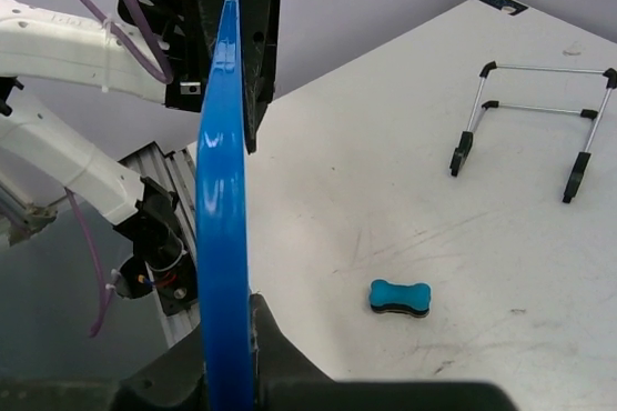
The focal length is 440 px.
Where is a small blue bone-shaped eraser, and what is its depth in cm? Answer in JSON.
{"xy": [388, 298], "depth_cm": 53.7}
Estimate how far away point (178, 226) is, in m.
0.729
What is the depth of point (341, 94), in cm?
82.9
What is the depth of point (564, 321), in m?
0.479
